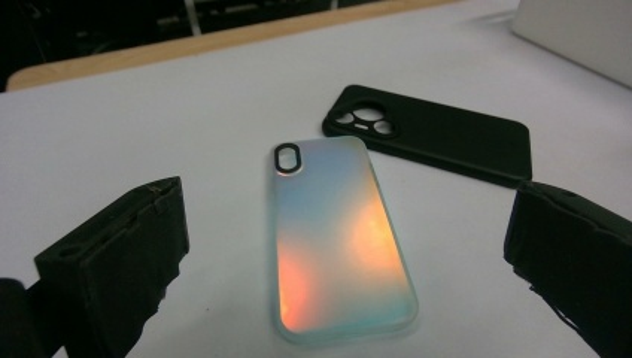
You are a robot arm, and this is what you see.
Farther one, the iridescent phone case at <336, 239> or the black phone case at <440, 134>? The black phone case is the more distant one.
How far is the tray at <582, 36> from where the picture was taken? A rough figure will do. Close to 35 cm.
Which one's further back, the surface at <370, 327> or the surface at <494, 140>? It's the surface at <494, 140>.
At what distance from the camera does the surface at <342, 58> appear? A rough figure will do. It's about 37 cm away.
Camera distance of the surface at <404, 167>? A rough figure will do. Looks like 25 cm.
